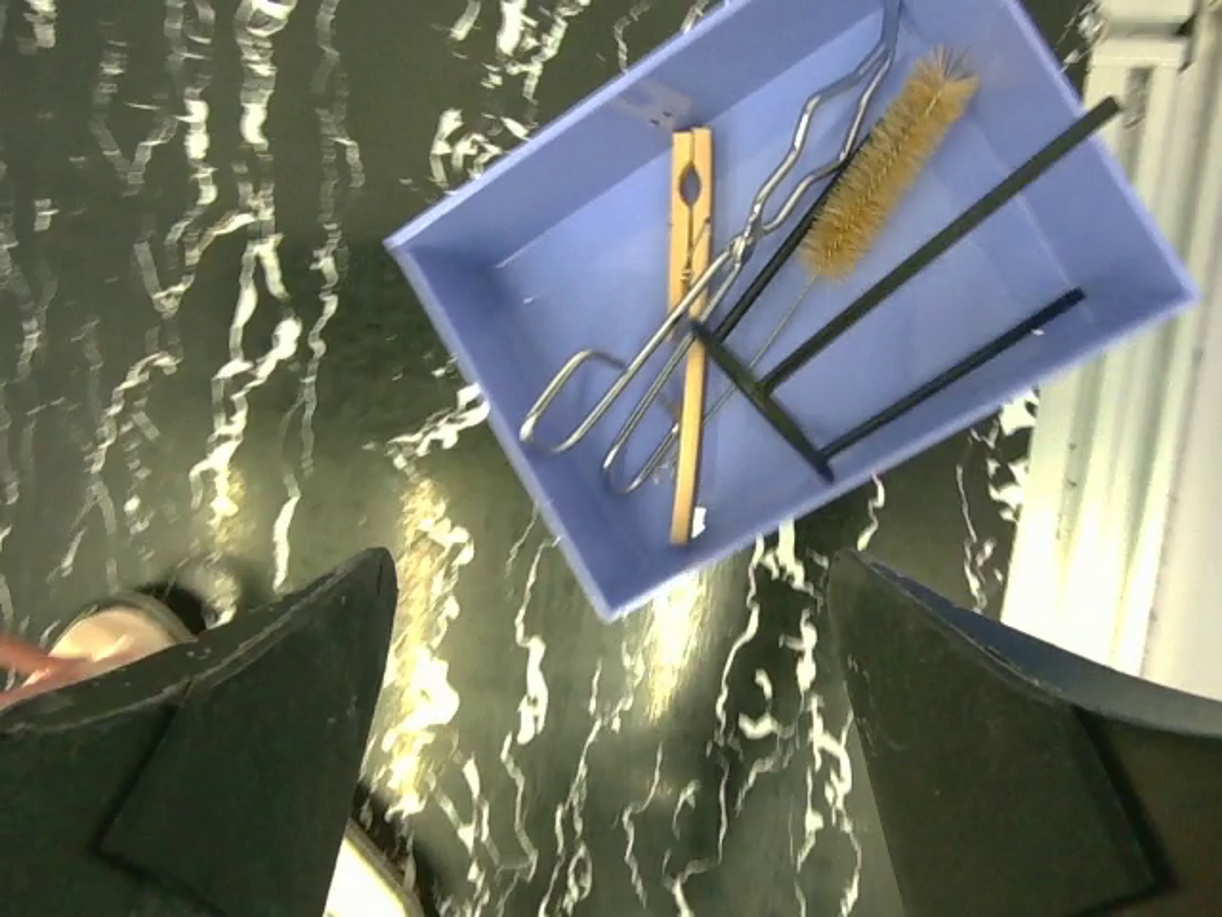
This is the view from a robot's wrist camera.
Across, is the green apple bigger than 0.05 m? I can't answer that: there isn't a green apple in the photo.
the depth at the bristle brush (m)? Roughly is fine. 0.29 m
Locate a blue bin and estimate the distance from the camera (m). (802, 287), 0.32 m
